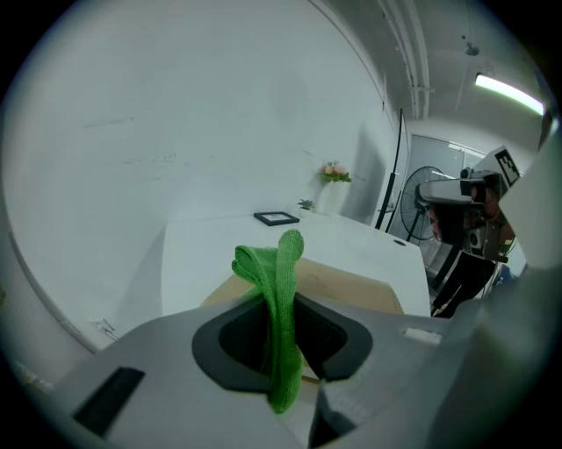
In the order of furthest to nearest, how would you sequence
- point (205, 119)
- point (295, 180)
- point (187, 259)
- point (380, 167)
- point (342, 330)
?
point (380, 167)
point (295, 180)
point (205, 119)
point (187, 259)
point (342, 330)

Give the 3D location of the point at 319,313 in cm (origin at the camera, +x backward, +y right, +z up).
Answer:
(-6.8, 2.2, -5.3)

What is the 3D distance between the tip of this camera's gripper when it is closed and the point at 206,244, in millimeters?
254

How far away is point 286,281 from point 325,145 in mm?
789

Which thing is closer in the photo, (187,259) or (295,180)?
(187,259)

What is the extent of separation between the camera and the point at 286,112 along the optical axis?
44.8 cm

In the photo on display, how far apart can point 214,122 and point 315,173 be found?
543 mm

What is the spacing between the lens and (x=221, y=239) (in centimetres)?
31.7

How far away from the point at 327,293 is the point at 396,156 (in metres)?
1.245

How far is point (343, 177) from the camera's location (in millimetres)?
665

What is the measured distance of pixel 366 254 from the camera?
1.200ft

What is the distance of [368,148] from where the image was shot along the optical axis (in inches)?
41.86

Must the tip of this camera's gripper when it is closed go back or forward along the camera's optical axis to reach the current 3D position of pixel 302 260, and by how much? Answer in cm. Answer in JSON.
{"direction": "forward", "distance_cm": 10.1}

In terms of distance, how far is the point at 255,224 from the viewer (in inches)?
17.76

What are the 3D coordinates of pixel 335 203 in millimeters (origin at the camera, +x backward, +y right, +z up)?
(-742, 322, 121)

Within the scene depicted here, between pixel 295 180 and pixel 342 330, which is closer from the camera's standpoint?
pixel 342 330

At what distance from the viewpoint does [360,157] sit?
100.0 cm

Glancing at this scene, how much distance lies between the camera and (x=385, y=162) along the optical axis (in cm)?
167.2

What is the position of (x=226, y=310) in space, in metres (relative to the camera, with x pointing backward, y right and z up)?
(-0.072, -0.035, -0.054)

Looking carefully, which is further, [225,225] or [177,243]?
[225,225]

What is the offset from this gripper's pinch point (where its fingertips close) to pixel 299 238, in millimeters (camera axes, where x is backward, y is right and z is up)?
(-6, 9, 40)

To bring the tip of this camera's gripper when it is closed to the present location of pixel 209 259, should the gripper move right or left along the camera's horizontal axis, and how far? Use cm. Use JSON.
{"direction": "left", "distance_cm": 15.0}

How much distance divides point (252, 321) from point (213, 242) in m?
0.266

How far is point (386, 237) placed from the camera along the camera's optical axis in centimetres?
56.7

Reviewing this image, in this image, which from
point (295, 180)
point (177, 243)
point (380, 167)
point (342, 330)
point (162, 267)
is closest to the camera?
point (342, 330)

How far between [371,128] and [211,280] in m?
1.674

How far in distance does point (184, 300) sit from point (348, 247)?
1.409 feet
